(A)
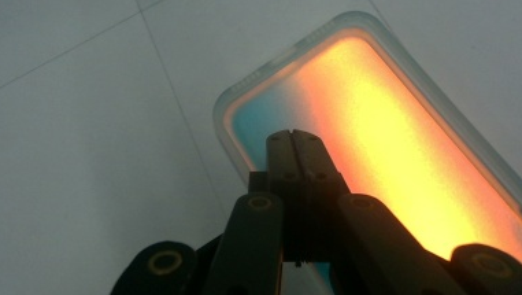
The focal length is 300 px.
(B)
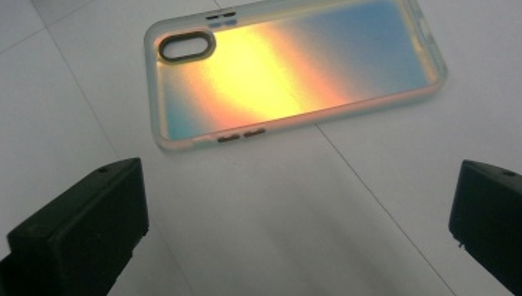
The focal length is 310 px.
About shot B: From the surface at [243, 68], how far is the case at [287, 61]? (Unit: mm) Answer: approx. 24 millimeters
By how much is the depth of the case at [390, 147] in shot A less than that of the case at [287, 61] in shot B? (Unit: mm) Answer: 60 millimeters
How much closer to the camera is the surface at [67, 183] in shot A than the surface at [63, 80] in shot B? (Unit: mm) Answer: 49 millimeters
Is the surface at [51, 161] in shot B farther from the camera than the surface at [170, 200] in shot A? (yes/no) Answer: yes
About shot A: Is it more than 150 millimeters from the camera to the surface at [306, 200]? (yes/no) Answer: no
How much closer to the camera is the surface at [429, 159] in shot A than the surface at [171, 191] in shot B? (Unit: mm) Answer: 47 millimeters
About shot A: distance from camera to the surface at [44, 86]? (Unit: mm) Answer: approx. 144 millimeters
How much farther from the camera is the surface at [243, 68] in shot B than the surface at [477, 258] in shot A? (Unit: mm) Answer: 116 millimeters
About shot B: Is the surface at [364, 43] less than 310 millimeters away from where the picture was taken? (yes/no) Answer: yes
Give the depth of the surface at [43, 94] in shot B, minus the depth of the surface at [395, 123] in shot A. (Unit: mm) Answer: 67 millimeters
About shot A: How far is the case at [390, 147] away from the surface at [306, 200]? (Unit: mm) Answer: approx. 52 millimeters
